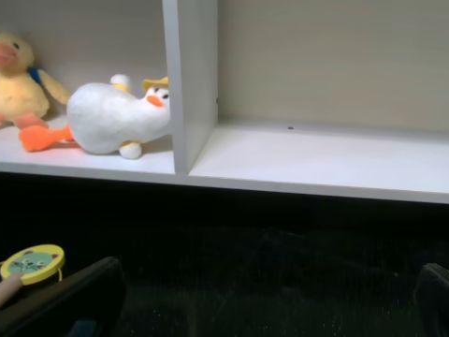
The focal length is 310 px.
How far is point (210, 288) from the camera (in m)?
0.294
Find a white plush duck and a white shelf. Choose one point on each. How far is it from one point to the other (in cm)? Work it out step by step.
White plush duck: pixel (113, 117), depth ≈ 30.6 cm
White shelf: pixel (384, 168), depth ≈ 35.6 cm
Gap across the image ≈ 29.5 cm
Depth gap = 35.6 − 30.6 = 5.0 cm
Total distance = √(gap across the image² + depth gap²) = √(29.5² + 5.0²) = 29.9 cm
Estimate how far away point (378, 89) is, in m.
0.457
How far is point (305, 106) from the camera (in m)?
0.470
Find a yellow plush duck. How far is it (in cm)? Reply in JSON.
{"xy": [8, 80], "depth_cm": 37.8}
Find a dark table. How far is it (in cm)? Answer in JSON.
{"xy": [300, 253], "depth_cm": 34.1}
